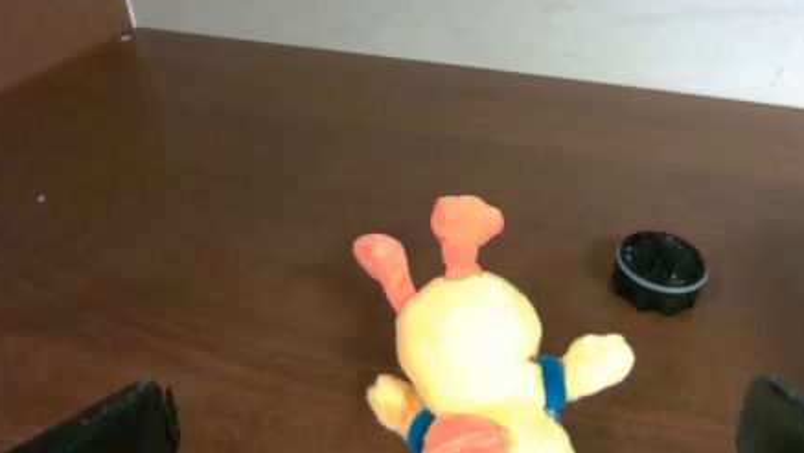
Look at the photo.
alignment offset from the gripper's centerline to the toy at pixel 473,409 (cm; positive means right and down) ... [0.5, 10.8]
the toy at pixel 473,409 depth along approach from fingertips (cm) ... 10.7
